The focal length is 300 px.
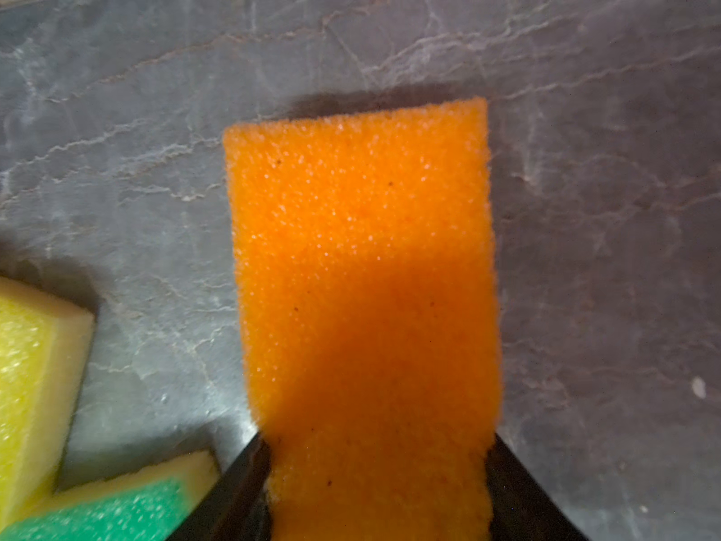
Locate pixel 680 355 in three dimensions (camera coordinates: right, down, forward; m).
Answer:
(0.099, 0.025, 0.092)

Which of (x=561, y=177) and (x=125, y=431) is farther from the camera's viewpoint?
(x=125, y=431)

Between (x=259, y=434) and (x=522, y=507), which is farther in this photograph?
(x=259, y=434)

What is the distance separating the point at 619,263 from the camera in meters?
0.093

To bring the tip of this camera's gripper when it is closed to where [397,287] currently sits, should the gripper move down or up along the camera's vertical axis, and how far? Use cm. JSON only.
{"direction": "up", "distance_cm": 4.4}

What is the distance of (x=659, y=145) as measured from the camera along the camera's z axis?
0.089 m

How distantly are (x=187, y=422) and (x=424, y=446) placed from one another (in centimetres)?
8.8

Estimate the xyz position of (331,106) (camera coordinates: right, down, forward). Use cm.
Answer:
(-1.0, -5.3, 10.3)

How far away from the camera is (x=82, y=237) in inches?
4.62

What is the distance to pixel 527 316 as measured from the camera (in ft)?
0.319

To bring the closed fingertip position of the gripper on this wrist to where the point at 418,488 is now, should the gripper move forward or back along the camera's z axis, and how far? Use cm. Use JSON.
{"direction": "back", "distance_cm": 1.8}

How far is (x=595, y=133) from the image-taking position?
92 millimetres

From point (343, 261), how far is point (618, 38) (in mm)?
107

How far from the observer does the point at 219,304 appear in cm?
11.1

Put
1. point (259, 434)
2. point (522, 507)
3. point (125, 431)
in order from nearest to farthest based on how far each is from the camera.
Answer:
point (522, 507) → point (259, 434) → point (125, 431)

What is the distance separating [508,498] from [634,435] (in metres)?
0.062

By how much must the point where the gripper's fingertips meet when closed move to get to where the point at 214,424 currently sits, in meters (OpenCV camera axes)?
(-0.055, 0.004, 0.018)

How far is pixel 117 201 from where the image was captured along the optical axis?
11.5 cm

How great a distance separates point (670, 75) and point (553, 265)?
0.064 meters

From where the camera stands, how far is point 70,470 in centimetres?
12.0

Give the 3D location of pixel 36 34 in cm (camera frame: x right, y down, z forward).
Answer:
(-12.2, -8.3, 11.7)

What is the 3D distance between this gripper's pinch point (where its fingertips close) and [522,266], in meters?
0.070

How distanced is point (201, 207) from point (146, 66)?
0.052 m

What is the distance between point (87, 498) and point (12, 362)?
0.157 ft

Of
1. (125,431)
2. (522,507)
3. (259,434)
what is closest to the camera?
(522,507)

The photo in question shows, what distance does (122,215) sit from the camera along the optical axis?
0.115 meters
